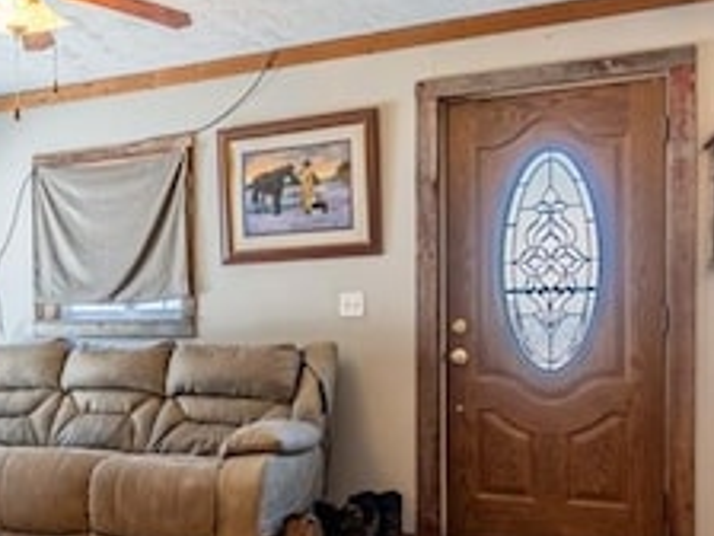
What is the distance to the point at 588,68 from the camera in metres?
4.89

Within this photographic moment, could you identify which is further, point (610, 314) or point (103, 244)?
point (103, 244)

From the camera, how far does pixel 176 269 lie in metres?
5.56

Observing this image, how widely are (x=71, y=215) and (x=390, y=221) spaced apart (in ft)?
5.92

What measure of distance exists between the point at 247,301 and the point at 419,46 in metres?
1.43

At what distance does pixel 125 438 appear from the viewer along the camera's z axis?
5015 millimetres

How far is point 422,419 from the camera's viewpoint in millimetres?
5026

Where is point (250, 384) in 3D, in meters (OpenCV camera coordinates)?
(-0.49, 0.54, 4.93)

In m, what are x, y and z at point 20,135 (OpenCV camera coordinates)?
(-1.92, -0.76, 6.04)

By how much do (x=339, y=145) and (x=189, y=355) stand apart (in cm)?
122

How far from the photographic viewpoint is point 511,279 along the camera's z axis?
5005 millimetres

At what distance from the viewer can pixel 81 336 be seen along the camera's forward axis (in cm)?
576

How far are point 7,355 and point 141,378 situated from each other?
2.67ft

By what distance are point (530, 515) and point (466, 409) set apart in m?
0.54

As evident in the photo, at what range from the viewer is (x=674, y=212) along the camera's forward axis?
4.73 m

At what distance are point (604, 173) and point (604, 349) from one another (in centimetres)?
74

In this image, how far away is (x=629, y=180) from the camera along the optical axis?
4853 mm

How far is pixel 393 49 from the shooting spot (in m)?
5.21

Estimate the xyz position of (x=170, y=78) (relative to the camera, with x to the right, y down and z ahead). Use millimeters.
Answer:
(-974, -970, 5627)

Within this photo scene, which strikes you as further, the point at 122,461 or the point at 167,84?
the point at 167,84

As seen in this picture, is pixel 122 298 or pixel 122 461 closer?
pixel 122 461
